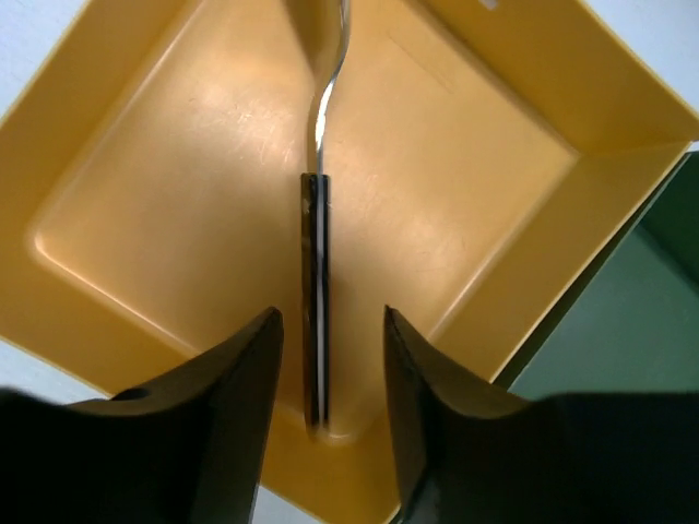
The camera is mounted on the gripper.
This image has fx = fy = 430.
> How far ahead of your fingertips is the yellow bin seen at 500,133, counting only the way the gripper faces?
Something like 9.9 cm.
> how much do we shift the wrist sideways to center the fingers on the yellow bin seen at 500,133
Looks like 7.8 cm to the right.
